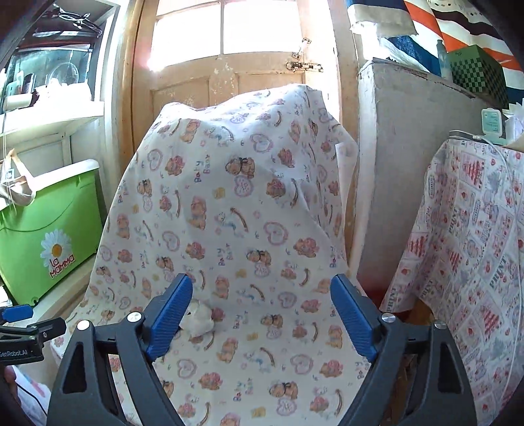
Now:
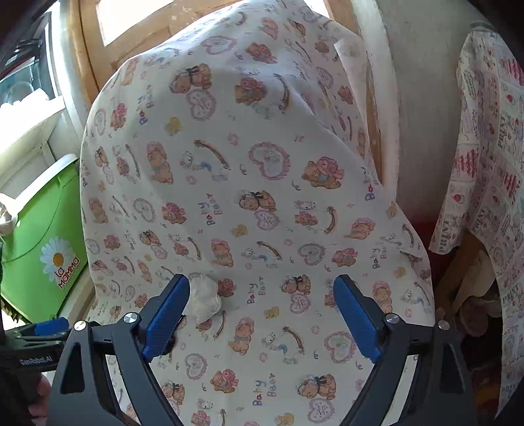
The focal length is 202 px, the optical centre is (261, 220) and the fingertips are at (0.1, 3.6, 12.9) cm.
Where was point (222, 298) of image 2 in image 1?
[214, 321]
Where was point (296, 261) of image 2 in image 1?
[275, 303]
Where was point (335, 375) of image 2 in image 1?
[297, 382]
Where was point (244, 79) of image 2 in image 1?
[274, 180]
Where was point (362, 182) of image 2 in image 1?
[329, 256]
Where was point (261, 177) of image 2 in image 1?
[267, 242]
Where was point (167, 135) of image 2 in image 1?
[212, 197]
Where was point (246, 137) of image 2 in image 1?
[265, 216]
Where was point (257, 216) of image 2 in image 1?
[256, 266]
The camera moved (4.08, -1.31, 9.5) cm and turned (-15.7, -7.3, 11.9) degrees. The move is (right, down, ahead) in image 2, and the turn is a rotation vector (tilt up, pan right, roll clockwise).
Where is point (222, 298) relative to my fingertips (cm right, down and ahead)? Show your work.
In image 1: (214, 321)
Lens distortion: too large to triangulate
Estimated depth ~ 25.6 cm
Right of the camera ~ -5.3 cm
Down from the camera ~ 10.5 cm
Offset = (right, down, depth) - fingertips = (-5.3, 10.5, 25.6) - (0.1, 3.6, 12.9) = (-5.4, 6.9, 12.7) cm
If I closed now, would that point be between the fingertips? no
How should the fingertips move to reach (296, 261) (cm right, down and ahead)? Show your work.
In image 1: (275, 303)
Lens distortion: too large to triangulate
Estimated depth ~ 24.6 cm
Right of the camera = (x - centre x) * depth / focal length = (296 - 261) * 24.6 / 202 = 4.3 cm
Down from the camera = (y - centre y) * depth / focal length = (261 - 220) * 24.6 / 202 = 5.0 cm
Offset = (right, down, depth) - fingertips = (4.3, 5.0, 24.6) - (0.1, 3.6, 12.9) = (4.2, 1.4, 11.7) cm
If I closed now, would that point be between the fingertips? no
